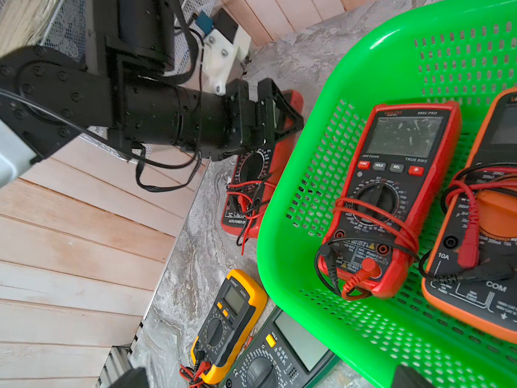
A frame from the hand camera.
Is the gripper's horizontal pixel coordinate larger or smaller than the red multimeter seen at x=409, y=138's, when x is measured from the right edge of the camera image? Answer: larger
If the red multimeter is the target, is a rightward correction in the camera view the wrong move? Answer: no
